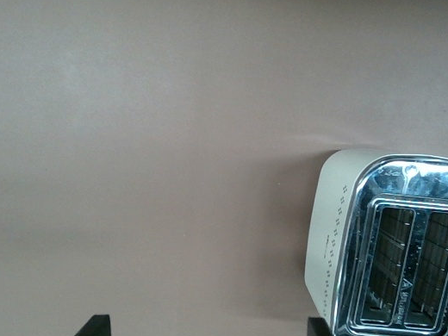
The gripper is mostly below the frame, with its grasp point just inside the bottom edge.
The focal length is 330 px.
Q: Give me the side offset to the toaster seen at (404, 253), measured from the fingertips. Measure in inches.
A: right by 7.9
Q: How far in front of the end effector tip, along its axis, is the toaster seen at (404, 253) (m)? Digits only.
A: 0.200
